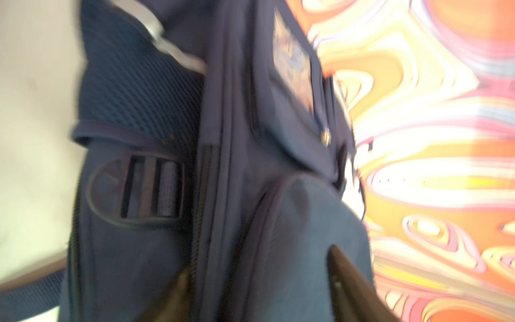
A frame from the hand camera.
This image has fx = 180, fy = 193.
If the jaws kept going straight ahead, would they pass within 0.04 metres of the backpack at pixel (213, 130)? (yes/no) No
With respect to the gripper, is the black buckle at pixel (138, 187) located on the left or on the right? Left
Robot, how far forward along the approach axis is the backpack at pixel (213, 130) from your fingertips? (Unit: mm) Approx. 23 millimetres
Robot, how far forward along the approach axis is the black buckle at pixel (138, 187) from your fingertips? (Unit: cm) Approx. 0.6 centimetres
